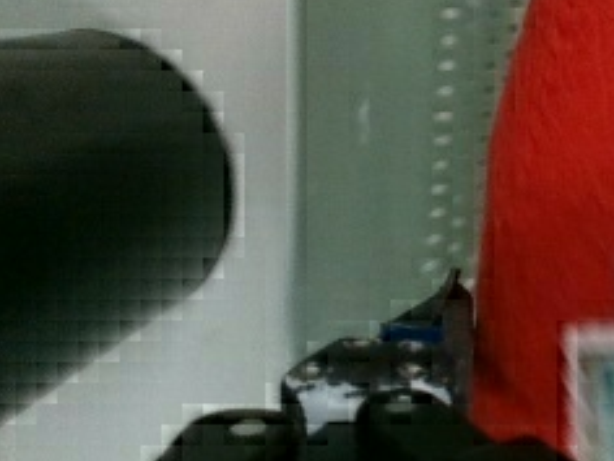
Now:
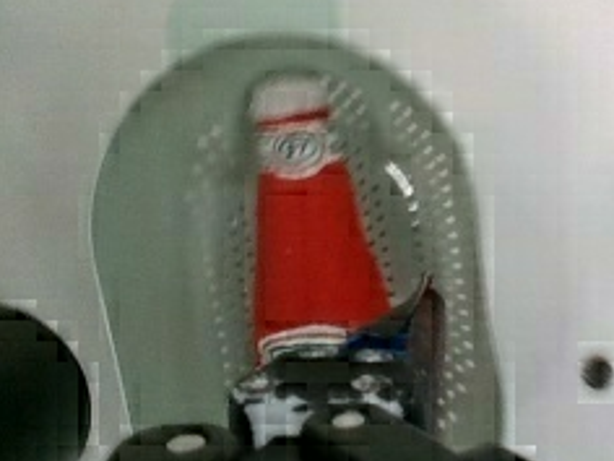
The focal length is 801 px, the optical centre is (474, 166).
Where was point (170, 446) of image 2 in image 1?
on the gripper
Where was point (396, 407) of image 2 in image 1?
on the gripper
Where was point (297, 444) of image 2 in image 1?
on the gripper
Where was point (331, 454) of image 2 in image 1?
on the gripper
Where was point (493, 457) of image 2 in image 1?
on the gripper
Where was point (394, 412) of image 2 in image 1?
on the gripper
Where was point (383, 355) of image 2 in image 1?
on the gripper
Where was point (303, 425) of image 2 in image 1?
on the gripper
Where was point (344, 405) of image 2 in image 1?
on the gripper
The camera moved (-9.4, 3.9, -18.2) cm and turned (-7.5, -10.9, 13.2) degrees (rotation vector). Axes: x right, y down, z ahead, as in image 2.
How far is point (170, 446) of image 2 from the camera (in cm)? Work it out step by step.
Same point in image 1: it moves with the camera, so can't triangulate
Depth by eye ≈ 9.5 cm
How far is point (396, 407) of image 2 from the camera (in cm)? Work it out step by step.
Same point in image 1: it moves with the camera, so can't triangulate
Depth by eye ≈ 11.0 cm
